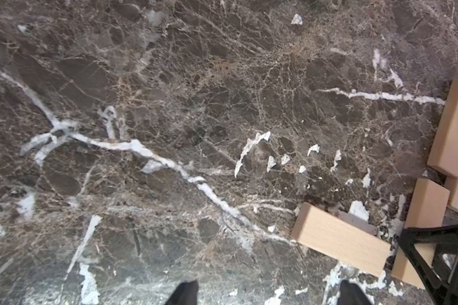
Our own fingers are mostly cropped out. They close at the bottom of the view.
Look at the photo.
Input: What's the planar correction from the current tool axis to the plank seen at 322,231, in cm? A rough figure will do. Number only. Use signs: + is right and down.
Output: [4, 9]
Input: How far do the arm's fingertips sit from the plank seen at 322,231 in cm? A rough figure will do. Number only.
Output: 15
